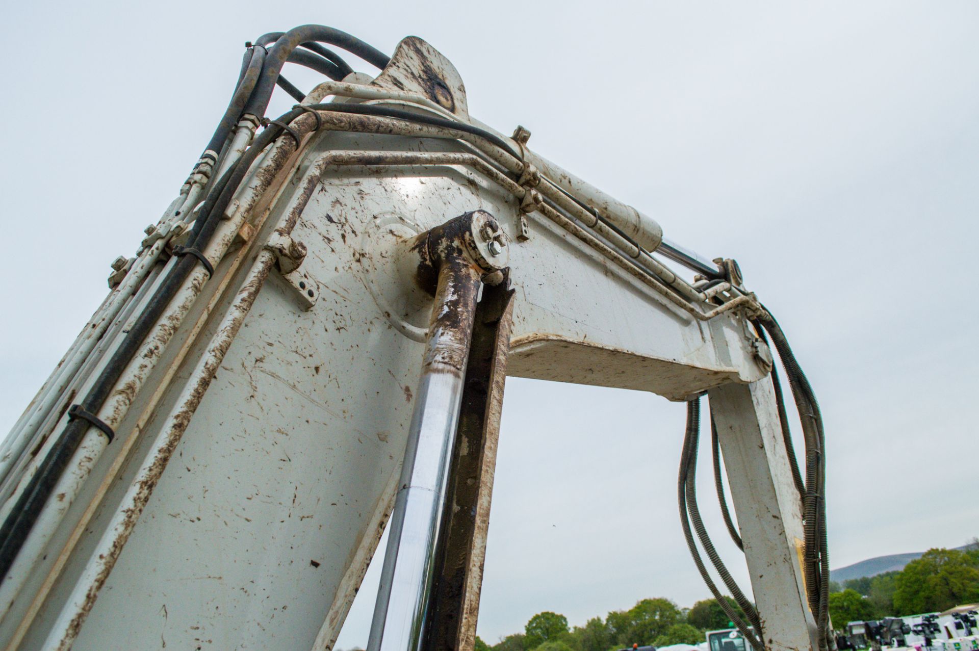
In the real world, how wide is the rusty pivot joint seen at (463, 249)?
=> Maybe 0.6ft.
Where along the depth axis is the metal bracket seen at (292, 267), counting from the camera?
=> 3.7ft or so.
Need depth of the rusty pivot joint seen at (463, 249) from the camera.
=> 4.2ft from the camera.
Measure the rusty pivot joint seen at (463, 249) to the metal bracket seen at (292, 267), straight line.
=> Roughly 1.1ft.
